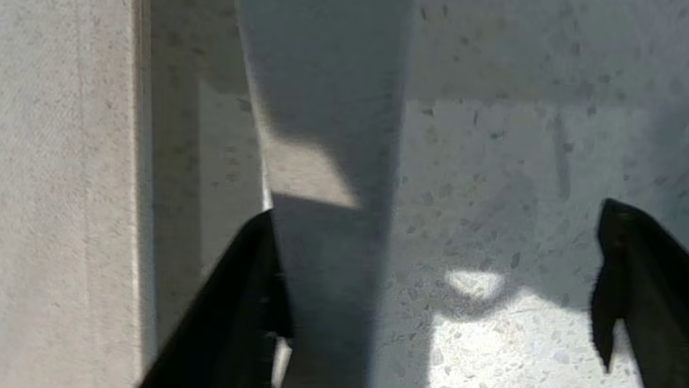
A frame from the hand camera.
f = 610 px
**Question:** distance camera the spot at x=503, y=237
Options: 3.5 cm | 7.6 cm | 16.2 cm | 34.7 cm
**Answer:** 16.2 cm

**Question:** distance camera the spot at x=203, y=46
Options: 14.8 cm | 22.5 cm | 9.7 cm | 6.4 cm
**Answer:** 14.8 cm

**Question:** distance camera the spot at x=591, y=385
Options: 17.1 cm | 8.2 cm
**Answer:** 17.1 cm

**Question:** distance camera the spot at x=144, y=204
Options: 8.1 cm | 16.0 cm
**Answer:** 16.0 cm

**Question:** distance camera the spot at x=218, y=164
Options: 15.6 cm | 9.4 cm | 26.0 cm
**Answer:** 15.6 cm

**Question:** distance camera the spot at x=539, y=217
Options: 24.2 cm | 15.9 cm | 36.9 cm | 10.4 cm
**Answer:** 15.9 cm

